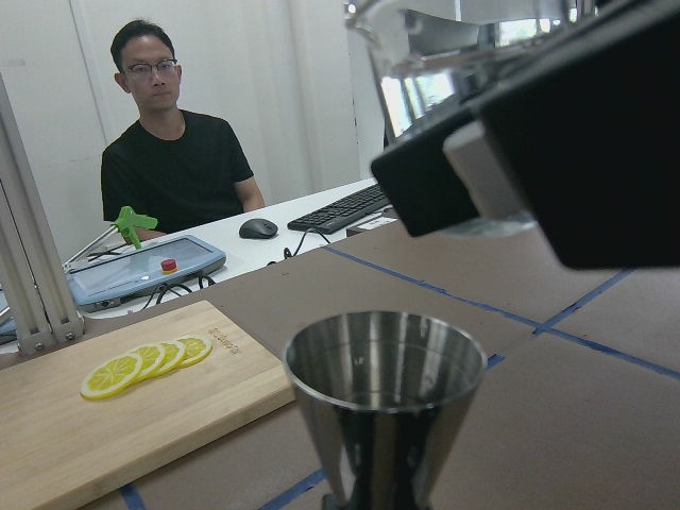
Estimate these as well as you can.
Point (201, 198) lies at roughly 165 cm from the camera.
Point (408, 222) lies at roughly 11 cm from the camera.
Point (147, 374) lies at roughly 46 cm from the camera.
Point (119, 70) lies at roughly 151 cm from the camera.
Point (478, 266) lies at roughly 68 cm from the camera.
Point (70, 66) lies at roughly 218 cm from the camera.
